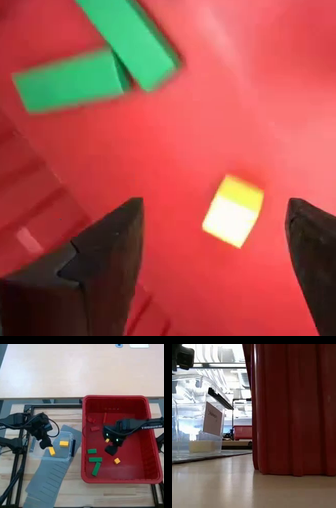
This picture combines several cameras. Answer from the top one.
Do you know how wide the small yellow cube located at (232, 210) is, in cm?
About 3.1 cm across.
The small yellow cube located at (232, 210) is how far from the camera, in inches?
The small yellow cube located at (232, 210) sits about 8.7 in away.
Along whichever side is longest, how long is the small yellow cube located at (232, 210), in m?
I'd say 0.044 m.
